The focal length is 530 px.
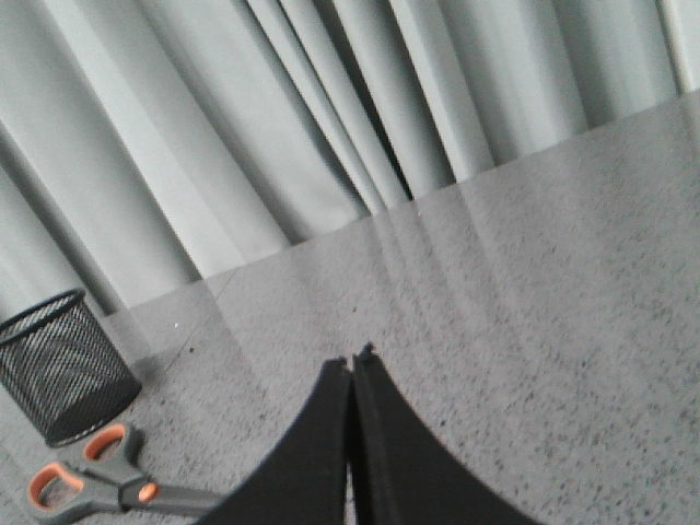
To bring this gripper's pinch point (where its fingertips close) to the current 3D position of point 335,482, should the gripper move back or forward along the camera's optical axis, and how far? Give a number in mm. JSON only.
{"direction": "back", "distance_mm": 48}

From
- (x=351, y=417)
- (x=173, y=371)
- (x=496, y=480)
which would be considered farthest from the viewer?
(x=173, y=371)

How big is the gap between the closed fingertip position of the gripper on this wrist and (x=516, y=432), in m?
0.15

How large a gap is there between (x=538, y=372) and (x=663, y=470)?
0.08 metres

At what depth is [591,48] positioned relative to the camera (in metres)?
0.62

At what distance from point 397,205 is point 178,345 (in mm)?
311

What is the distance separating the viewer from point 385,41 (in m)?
0.62

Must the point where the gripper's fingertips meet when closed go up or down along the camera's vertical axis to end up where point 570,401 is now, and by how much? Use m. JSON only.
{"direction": "down", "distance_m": 0.036}

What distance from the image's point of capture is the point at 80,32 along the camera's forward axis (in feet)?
1.99

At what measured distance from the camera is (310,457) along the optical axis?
7.5 centimetres

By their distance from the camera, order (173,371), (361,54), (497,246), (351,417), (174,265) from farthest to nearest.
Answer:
1. (174,265)
2. (361,54)
3. (173,371)
4. (497,246)
5. (351,417)

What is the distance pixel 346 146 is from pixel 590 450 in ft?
1.63

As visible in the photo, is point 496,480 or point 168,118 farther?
point 168,118

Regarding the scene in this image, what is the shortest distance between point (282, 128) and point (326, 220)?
133 mm

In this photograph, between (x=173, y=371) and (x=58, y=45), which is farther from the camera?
(x=58, y=45)

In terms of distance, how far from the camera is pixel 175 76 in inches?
25.41

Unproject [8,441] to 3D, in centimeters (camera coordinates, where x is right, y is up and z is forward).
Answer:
(-30.4, -16.7, 47.4)

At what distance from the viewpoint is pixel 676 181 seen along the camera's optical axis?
408mm

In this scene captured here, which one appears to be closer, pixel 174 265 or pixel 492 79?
pixel 492 79

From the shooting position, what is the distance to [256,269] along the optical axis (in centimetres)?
65.9

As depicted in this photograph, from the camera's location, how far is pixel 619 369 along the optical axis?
0.25 m

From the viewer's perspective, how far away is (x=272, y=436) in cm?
31.5

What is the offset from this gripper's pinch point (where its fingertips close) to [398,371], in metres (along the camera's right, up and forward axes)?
(0.026, -0.041, 0.206)

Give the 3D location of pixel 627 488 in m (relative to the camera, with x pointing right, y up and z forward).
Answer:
(0.098, -0.085, 0.194)

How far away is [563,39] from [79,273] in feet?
2.28

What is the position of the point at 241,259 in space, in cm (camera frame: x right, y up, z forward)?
(-14.8, -1.1, 70.3)

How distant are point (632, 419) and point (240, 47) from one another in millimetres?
578
